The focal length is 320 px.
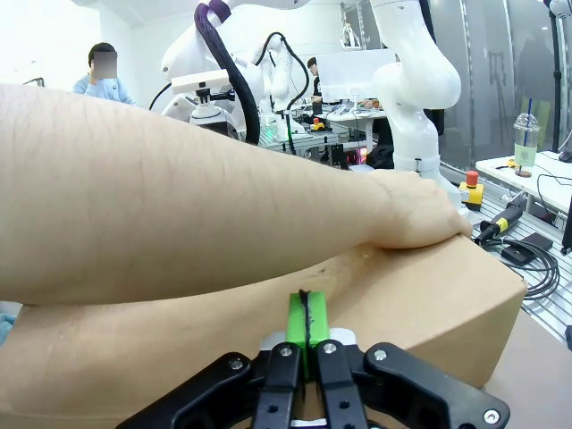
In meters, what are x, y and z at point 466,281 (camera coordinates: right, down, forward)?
(0.114, 0.040, 0.176)

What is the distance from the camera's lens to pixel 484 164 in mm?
934

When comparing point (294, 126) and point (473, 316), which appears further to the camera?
point (294, 126)

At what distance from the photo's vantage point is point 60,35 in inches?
140.54

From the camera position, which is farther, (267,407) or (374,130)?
(374,130)

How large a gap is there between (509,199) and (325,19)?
434.7cm

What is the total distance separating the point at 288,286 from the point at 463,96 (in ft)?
12.211

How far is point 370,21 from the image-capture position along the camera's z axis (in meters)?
3.736

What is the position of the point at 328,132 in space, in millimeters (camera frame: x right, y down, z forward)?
(335, -630, 2326)

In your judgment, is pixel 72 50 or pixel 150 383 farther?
pixel 72 50

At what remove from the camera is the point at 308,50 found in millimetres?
4177

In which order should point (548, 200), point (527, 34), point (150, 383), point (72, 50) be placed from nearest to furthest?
point (150, 383)
point (548, 200)
point (527, 34)
point (72, 50)

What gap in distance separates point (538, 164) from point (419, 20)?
0.746m

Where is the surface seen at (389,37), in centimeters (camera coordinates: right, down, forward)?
(22.5, -38.1, 58.7)

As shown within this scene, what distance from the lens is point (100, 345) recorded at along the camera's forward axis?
0.159 m

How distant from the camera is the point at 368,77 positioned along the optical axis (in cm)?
211.4

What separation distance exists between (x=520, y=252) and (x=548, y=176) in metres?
0.443

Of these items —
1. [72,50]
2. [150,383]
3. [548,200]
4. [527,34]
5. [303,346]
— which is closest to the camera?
[303,346]

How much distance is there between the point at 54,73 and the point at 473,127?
19.071ft

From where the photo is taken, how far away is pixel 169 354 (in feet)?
0.504

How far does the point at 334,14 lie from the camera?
4.084 meters

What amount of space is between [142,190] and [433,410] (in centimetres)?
11.6

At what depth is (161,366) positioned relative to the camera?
14.5 cm
